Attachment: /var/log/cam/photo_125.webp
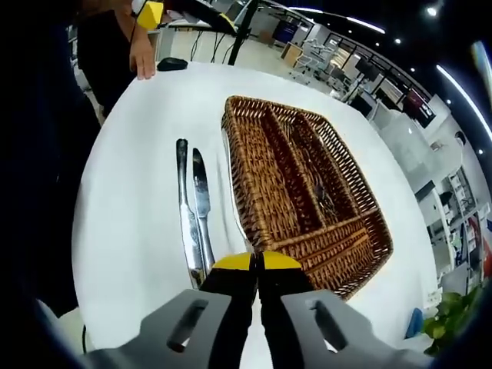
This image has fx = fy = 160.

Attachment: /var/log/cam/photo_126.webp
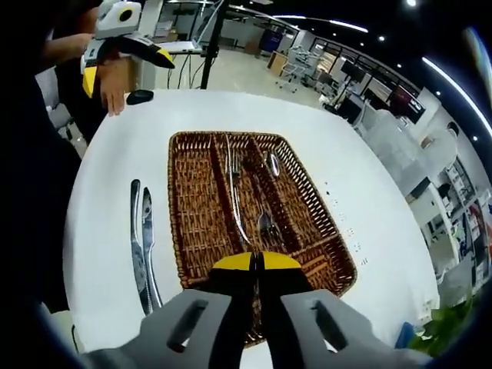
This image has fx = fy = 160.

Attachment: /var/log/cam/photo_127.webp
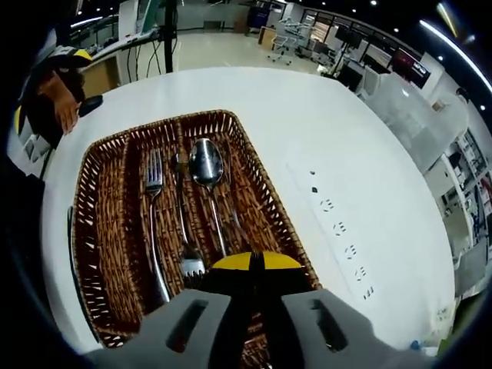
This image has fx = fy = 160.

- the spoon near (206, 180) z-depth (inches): 7.6
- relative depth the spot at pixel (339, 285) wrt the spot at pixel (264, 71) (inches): -12.5
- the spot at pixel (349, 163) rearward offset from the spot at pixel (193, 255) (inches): 5.6
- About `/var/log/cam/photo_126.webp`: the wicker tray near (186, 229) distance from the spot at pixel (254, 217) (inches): 4.6
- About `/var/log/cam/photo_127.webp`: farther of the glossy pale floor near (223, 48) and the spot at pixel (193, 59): glossy pale floor near (223, 48)
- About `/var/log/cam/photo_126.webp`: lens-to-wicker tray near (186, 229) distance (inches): 8.8
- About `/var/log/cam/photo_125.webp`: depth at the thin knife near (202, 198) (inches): 8.1
